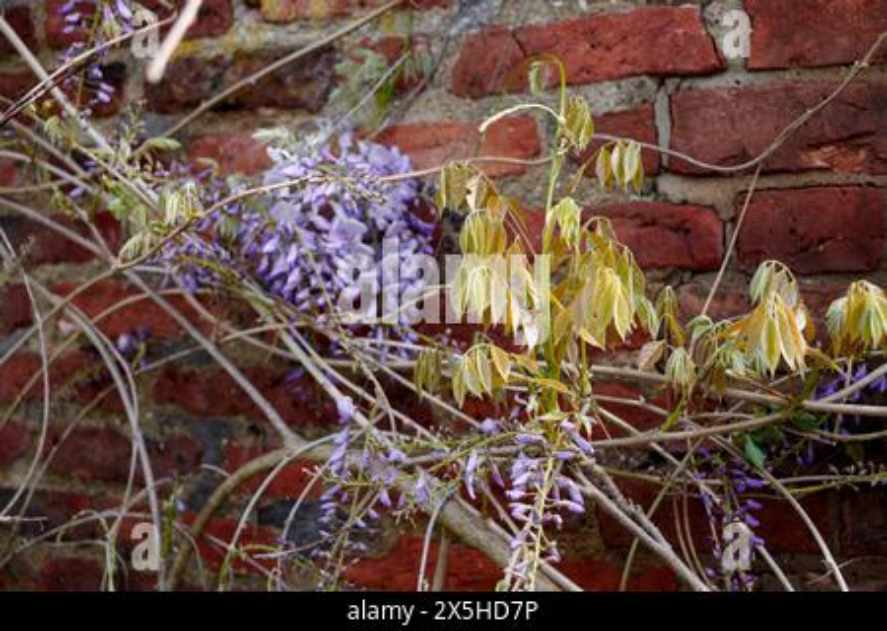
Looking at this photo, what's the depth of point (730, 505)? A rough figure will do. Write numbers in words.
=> Five feet.
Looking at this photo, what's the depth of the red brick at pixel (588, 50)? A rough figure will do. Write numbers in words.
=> Six feet.
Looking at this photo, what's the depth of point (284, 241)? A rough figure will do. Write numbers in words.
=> Six feet.
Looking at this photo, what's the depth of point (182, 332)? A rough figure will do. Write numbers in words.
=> Six feet.
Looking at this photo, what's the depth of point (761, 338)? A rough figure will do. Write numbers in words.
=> Five feet.
